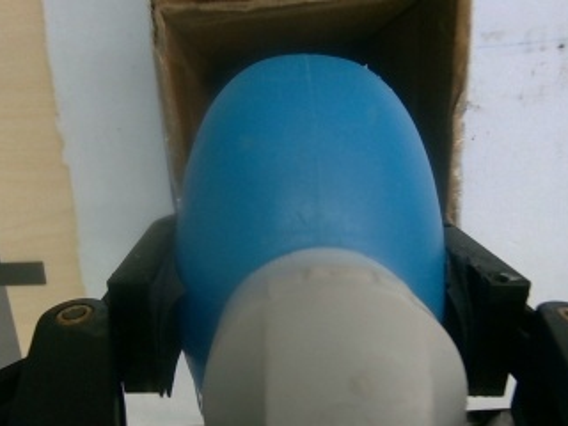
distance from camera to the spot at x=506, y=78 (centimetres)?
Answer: approximately 28.8 centimetres
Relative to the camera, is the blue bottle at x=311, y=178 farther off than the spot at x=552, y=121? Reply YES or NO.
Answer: NO
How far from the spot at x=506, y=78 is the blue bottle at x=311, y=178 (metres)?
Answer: approximately 0.280 metres
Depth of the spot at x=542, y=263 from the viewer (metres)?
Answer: approximately 0.318 metres
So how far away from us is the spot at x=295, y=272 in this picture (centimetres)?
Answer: approximately 6.2 centimetres
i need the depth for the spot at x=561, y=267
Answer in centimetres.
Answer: approximately 32.0 centimetres
